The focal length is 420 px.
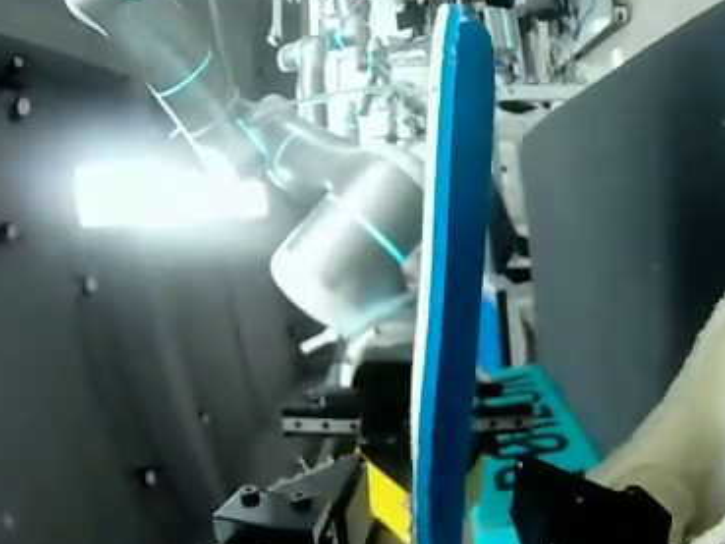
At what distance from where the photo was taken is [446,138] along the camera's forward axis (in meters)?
0.07

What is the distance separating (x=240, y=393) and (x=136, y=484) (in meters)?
1.80

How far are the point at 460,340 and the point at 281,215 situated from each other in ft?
17.64

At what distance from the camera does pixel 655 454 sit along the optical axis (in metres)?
0.14

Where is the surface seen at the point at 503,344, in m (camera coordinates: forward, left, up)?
(1.406, -0.503, -0.258)

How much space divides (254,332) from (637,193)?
4.68 metres

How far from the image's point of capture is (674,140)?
0.21 meters

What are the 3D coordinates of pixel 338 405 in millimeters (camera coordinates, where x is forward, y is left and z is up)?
(218, 14, -72)

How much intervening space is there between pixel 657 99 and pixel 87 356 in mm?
2970

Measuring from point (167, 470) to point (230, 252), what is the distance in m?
2.31

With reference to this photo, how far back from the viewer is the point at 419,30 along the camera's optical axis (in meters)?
3.13

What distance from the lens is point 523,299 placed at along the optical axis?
1.32 metres

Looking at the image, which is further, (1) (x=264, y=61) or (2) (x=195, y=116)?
(1) (x=264, y=61)

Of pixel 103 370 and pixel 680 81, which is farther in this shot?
pixel 103 370

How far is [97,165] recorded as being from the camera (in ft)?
5.21

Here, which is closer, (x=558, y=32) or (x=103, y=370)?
(x=558, y=32)

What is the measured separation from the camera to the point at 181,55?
0.46 meters

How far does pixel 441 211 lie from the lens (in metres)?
0.07

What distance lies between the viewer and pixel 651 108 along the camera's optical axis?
22.7cm

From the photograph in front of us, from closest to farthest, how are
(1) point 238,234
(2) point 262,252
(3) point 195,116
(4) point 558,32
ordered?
(3) point 195,116
(4) point 558,32
(1) point 238,234
(2) point 262,252

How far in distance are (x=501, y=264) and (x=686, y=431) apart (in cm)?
119.1

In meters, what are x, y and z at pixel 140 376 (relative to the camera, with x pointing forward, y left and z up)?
(2.758, 1.715, -0.720)

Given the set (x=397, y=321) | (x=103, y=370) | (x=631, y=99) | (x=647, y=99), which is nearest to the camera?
(x=647, y=99)
